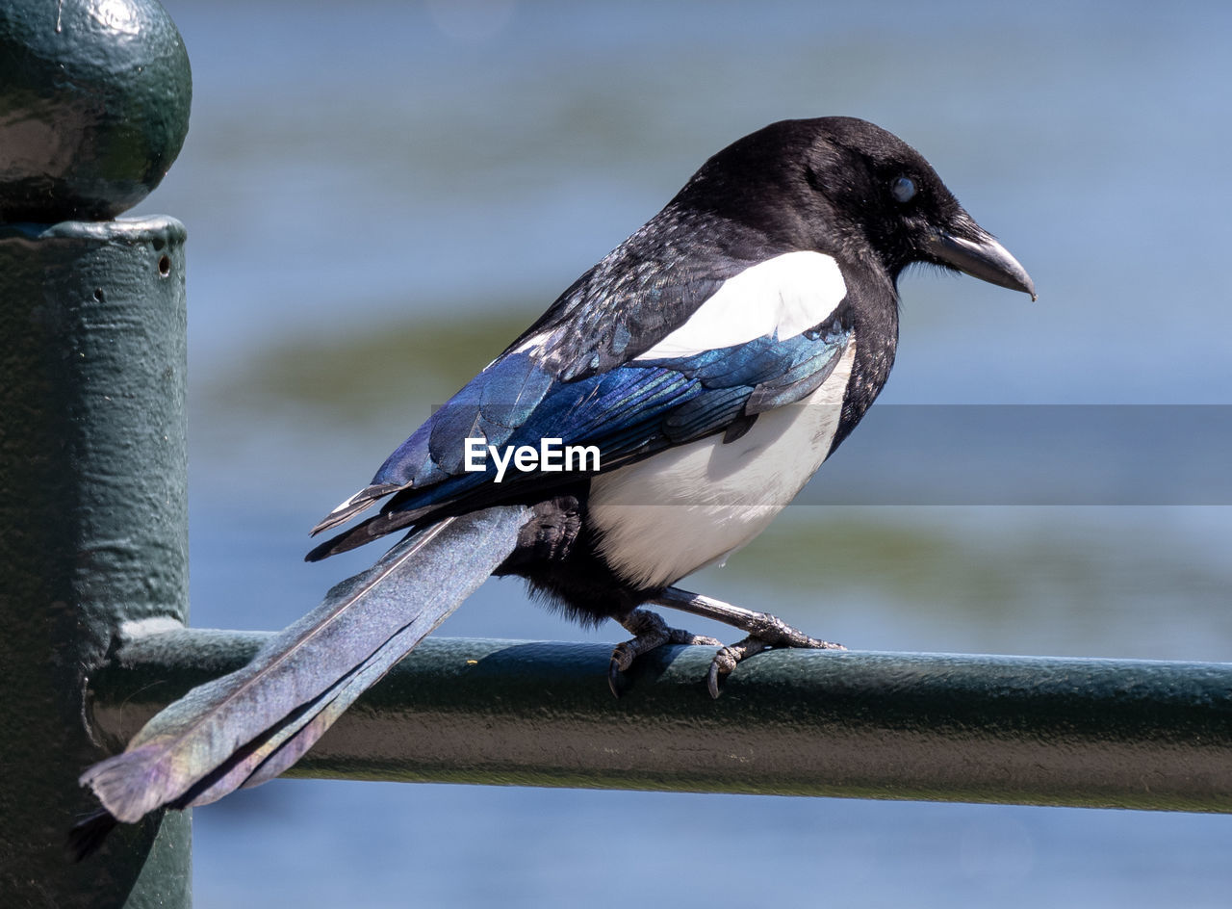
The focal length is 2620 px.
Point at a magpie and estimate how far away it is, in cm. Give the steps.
Pixel: (654, 420)
Opposite edges: (85, 848), (942, 184)
Apparent size = sqrt((942 - 85)^2 + (848 - 184)^2) = 1084 px
Real size: about 35.0 cm
Distance = focal length * real size / apparent size = 2620 * 35.0 / 1084 = 84.6 cm
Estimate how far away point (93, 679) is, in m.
0.723
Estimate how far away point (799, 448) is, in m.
0.875
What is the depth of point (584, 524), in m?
0.833
